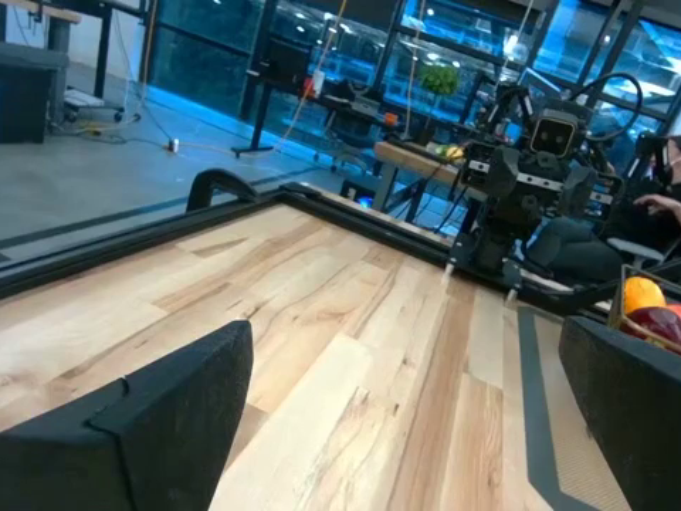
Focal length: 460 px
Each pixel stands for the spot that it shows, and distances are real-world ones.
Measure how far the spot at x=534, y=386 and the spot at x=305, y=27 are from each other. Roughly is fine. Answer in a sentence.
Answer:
The spot at x=534, y=386 and the spot at x=305, y=27 are 4.9 m apart.
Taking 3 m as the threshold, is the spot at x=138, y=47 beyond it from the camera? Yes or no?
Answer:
Yes
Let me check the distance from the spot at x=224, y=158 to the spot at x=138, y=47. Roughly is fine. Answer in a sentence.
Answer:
Going straight from the spot at x=224, y=158 to the spot at x=138, y=47 covers 1.7 m.
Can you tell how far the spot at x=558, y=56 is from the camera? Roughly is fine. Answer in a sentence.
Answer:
The camera sees the spot at x=558, y=56 at a depth of 4.7 m.
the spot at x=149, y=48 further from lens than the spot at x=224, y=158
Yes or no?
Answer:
Yes
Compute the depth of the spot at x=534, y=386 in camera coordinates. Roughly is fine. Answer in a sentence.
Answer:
From where the picture was taken, the spot at x=534, y=386 is about 0.5 m away.
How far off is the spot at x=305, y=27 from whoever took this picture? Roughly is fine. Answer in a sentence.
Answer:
The distance from the camera to the spot at x=305, y=27 is 4.7 m.
